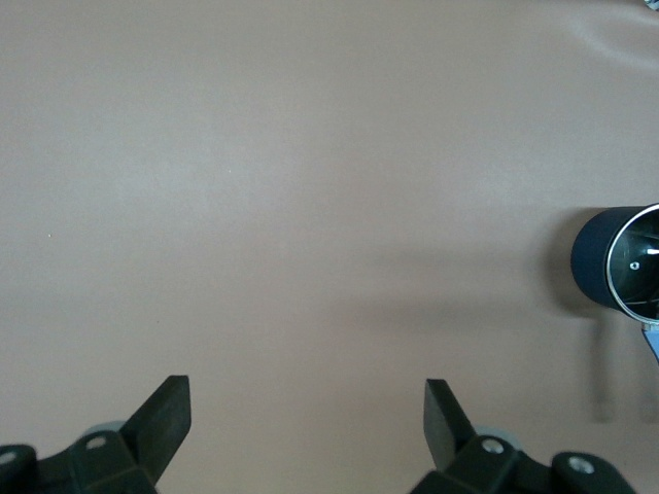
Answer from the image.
Looking through the camera, the surface at x=68, y=423 is about 621 millimetres away.
The surface at x=43, y=69 has a depth from the camera of 576 millimetres.
Going straight from the surface at x=68, y=423 to the surface at x=440, y=356 covers 595 millimetres.
